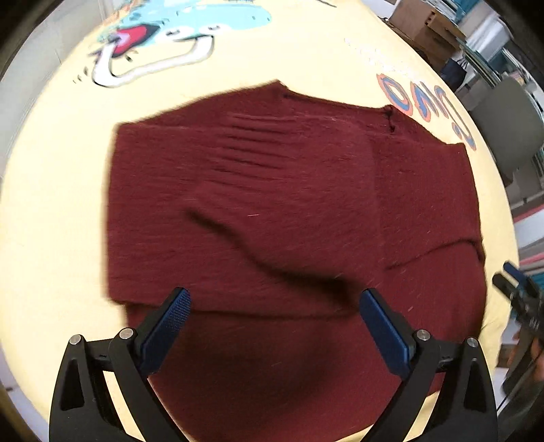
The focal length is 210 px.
From the camera, how far is the spot at pixel (216,381)? [cm] -> About 14.1 cm
From the camera, how far is the spot at pixel (376,388)? [cm] -> About 15.7 cm
From the camera, how far is the spot at pixel (245,273)? [cm] -> About 16.3 cm
From the camera, how far is the spot at pixel (149,232)? [cm] -> About 15.2 cm
From the camera, how far is the spot at pixel (200,63)? [cm] -> About 22.2 cm
From the camera, how far is the spot at pixel (413,112)? [cm] -> About 26.6 cm
how far away is the spot at pixel (376,388) from the spot at pixel (200,63)
[cm] -> About 47.3 cm
